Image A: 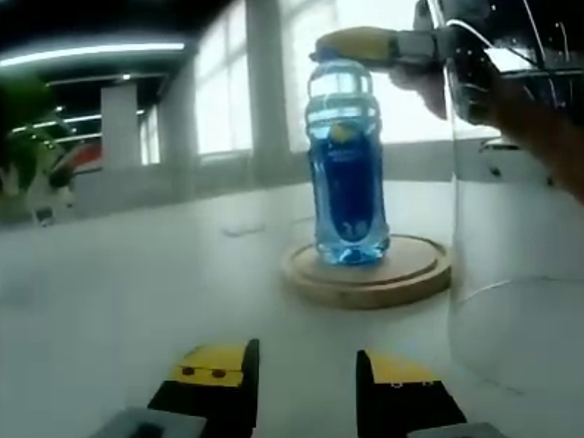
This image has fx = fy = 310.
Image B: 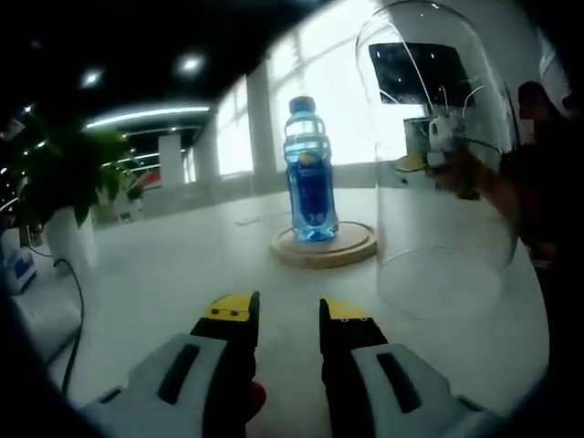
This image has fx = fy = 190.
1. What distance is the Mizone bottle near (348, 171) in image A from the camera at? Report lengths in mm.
Estimated at 253 mm.
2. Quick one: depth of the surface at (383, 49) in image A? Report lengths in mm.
About 233 mm from the camera.
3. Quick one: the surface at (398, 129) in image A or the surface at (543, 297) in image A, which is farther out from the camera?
The surface at (398, 129) in image A is the farther one.
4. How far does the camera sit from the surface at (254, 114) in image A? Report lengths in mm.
Close to 2949 mm.
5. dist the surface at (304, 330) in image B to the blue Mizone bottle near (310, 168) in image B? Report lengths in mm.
Around 189 mm.
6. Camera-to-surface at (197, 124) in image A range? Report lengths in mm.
Around 4389 mm.
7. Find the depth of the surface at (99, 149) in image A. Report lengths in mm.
4661 mm.
